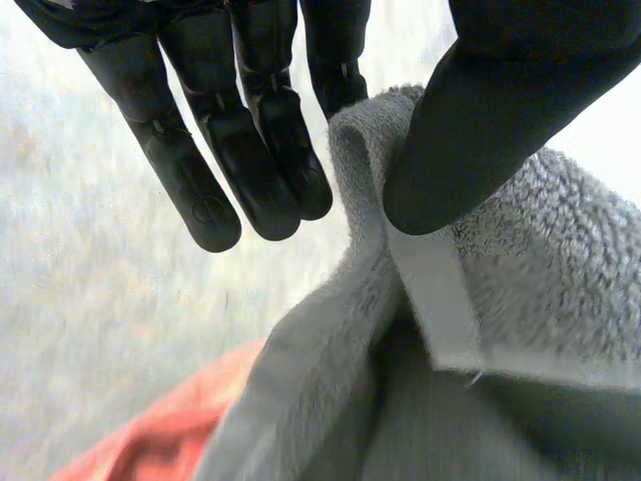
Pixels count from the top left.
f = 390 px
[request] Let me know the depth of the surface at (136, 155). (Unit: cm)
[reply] The surface at (136, 155) sits about 51 centimetres away.
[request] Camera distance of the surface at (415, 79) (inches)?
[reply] Close to 27 inches.
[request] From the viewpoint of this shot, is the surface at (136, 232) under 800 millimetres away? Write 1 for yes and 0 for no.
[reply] 1
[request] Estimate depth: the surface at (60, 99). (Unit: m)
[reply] Roughly 0.48 metres.
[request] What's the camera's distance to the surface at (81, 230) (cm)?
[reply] The camera is 48 centimetres from the surface at (81, 230).
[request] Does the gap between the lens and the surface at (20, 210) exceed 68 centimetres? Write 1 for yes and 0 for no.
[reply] 0
